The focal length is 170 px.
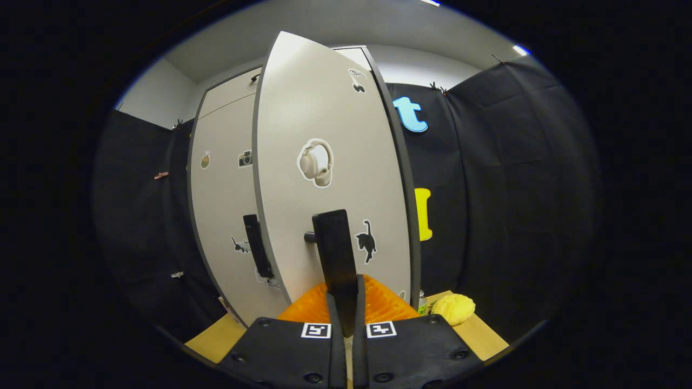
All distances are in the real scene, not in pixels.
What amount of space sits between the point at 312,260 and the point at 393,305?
0.075 m

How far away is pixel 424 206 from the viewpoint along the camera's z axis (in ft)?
2.313

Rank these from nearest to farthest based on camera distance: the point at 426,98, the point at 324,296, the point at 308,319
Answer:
the point at 308,319 < the point at 324,296 < the point at 426,98

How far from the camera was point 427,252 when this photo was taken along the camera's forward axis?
73.5 cm

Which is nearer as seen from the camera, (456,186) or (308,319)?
(308,319)

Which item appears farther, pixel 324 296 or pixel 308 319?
pixel 324 296

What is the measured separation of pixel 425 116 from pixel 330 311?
929 mm

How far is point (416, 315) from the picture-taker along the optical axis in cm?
7.4

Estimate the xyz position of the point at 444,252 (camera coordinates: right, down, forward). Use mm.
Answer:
(528, 272, 727)

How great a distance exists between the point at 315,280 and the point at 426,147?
2.603 ft

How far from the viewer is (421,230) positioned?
2.368 feet

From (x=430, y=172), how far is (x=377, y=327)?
0.777m

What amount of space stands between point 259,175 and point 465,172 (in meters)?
0.897

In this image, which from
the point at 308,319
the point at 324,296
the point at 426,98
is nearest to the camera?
the point at 308,319

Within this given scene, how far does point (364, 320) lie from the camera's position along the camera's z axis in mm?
75

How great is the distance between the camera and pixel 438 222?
714 mm

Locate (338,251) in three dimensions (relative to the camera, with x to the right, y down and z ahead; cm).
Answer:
(-0.5, 3.6, 11.3)

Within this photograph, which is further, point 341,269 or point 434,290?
point 434,290

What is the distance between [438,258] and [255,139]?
925 millimetres

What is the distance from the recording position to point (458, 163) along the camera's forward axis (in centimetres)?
66.1

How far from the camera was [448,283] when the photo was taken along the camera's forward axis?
0.734m

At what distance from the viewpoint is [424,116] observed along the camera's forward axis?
2.096ft

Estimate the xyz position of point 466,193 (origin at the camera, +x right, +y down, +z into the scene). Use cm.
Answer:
(63.1, -8.6, 67.7)
